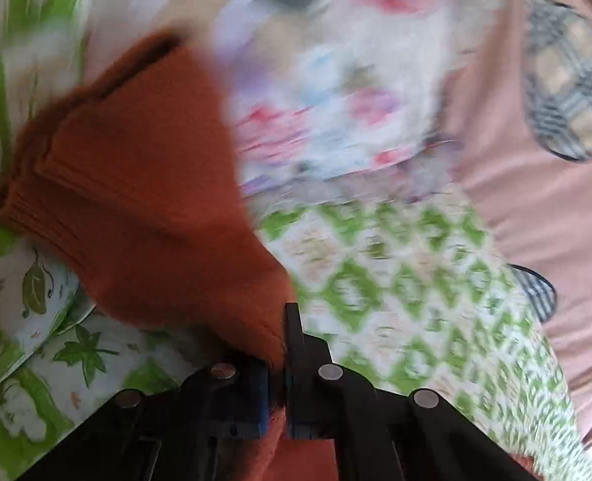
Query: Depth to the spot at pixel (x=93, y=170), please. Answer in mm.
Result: 68
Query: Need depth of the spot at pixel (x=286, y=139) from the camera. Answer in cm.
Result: 15.2
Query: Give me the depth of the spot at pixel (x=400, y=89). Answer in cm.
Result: 19.1
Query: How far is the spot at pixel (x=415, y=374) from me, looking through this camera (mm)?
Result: 203
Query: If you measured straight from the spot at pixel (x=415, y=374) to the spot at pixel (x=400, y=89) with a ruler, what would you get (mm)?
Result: 206
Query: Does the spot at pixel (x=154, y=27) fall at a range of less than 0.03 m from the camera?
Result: Nope.
